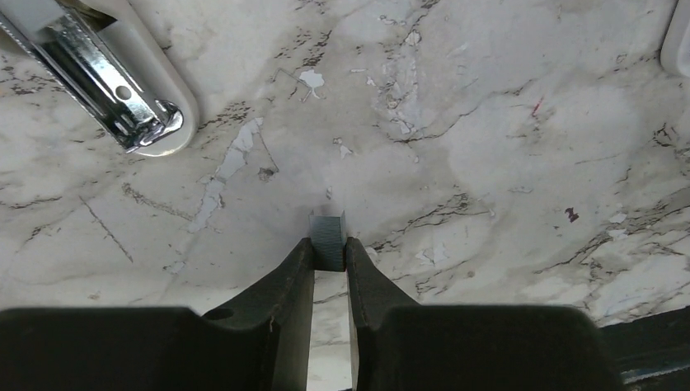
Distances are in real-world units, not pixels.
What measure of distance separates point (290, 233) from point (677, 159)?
17.2 cm

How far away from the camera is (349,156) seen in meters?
0.133

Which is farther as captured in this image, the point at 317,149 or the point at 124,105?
the point at 317,149

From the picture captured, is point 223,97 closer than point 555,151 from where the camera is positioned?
Yes

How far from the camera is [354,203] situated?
0.473 feet

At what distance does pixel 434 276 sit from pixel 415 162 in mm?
63

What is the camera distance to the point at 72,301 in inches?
5.91

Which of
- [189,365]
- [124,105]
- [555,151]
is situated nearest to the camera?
[189,365]

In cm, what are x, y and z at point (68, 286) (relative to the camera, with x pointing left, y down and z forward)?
(11.4, 3.8, 14.6)

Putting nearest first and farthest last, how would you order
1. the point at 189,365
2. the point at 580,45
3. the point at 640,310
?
the point at 189,365
the point at 580,45
the point at 640,310

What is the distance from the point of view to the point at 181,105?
0.357ft

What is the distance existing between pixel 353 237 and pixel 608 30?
11.9cm

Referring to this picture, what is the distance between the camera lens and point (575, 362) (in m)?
0.031

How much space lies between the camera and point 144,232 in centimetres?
13.8

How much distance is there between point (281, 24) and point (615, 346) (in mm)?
265

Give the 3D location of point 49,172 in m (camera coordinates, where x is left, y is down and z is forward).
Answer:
(0.101, -0.008, 0.122)

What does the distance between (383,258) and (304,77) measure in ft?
0.280

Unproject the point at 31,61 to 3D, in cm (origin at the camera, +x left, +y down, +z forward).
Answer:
(9.2, -3.9, 10.5)

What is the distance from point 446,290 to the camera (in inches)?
6.96

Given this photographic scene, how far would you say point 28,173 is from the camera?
0.121 m

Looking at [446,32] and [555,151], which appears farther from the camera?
[555,151]

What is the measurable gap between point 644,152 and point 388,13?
12.7 centimetres

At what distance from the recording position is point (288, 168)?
133mm
